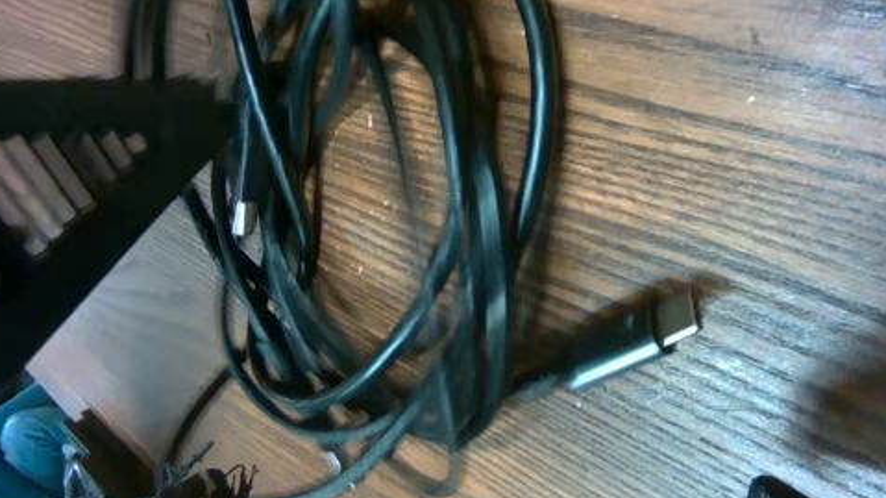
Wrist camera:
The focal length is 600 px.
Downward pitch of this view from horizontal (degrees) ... 41 deg
